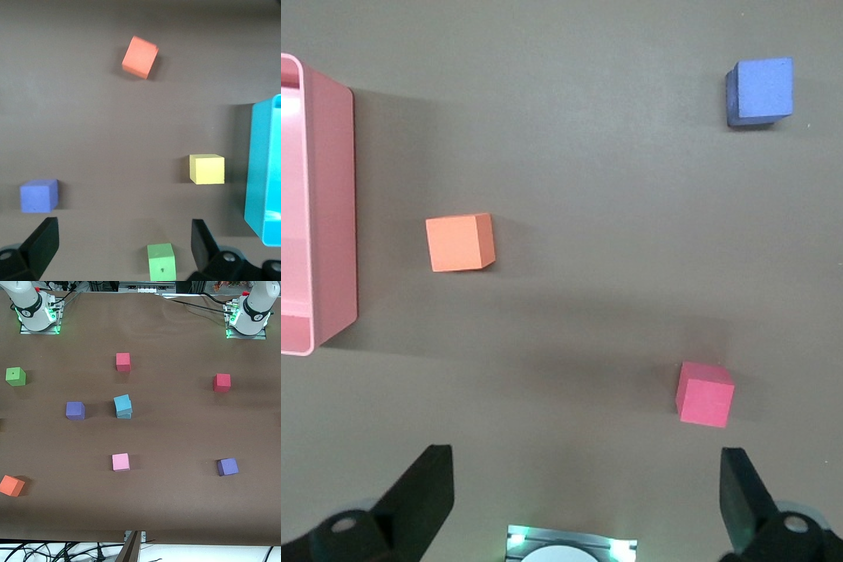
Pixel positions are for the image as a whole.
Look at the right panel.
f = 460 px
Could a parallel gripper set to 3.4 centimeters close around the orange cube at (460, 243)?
no

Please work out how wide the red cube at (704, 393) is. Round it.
about 7 centimeters

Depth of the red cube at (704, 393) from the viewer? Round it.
about 56 centimeters

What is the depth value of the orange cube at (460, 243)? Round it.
about 52 centimeters

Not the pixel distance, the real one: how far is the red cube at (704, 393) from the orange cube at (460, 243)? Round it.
about 34 centimeters

